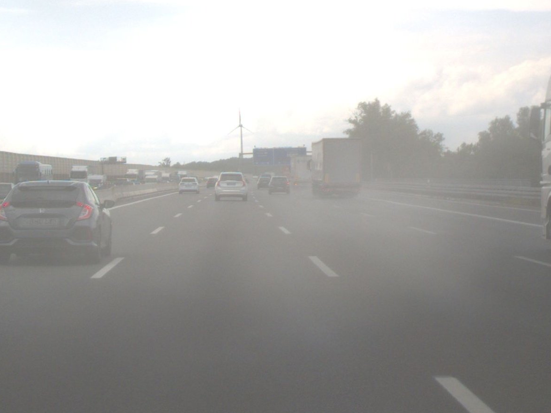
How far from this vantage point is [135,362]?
42.2 feet

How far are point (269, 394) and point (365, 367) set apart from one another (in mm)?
1809

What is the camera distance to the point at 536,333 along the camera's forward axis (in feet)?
50.2

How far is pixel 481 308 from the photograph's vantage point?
17.9m

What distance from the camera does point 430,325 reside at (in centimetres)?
1601

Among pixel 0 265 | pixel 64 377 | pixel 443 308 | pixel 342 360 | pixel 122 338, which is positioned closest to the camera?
pixel 64 377

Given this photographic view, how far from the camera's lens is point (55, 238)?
2474cm

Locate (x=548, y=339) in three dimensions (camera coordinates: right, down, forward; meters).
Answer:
(2.52, 1.22, 14.83)

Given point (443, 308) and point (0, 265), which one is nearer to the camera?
point (443, 308)

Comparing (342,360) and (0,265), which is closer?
(342,360)

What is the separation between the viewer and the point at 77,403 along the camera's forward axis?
34.4 ft

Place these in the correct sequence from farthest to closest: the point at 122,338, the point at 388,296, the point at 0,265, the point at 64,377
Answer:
the point at 0,265 → the point at 388,296 → the point at 122,338 → the point at 64,377

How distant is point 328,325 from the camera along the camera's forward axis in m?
16.0

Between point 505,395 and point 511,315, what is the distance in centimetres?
625

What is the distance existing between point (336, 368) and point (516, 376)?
1397mm

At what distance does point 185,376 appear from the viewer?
11.9 m

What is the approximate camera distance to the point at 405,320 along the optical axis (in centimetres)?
1655

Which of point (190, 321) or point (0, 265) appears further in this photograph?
point (0, 265)

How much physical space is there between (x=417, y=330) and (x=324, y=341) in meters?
1.49

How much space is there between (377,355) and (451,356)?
62cm

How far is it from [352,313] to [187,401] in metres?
7.01

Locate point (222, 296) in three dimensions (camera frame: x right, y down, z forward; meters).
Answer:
(-0.65, 1.09, 19.48)

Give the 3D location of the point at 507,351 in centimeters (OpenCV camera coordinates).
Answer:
(200, 124, 1394)
